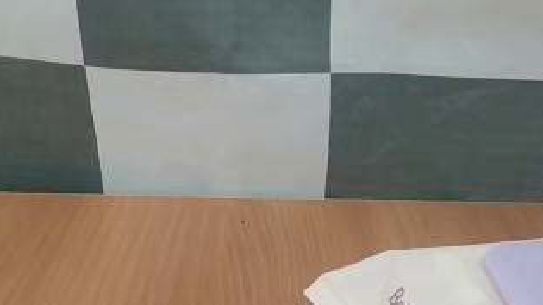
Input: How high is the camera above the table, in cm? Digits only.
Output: 23.1
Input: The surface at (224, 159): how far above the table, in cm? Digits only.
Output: 2.7
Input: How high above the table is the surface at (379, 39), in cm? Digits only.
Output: 10.8
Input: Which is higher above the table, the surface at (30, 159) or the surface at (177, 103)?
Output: surface at (177, 103)
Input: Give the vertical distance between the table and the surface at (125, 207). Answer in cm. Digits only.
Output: 0.0
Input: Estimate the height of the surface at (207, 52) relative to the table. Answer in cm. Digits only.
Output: 10.0
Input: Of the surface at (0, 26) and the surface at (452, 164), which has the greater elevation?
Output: surface at (0, 26)
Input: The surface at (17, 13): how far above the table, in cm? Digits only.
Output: 12.3
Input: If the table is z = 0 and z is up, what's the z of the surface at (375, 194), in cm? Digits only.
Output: 0.0
